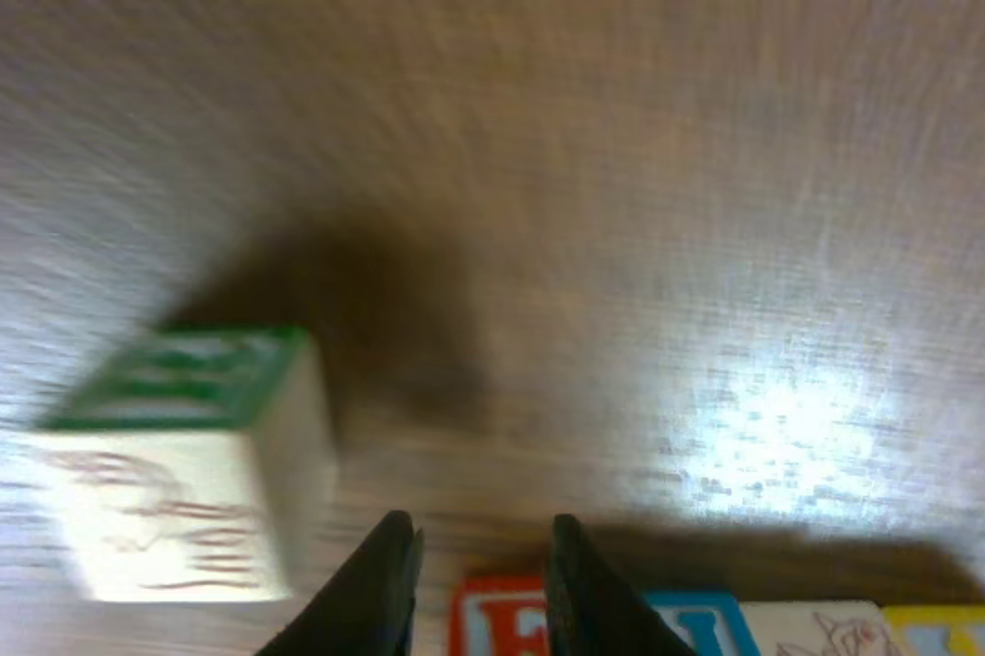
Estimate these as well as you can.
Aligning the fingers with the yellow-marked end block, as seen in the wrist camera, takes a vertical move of 38 mm down.
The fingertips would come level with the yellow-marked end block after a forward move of 15 mm.
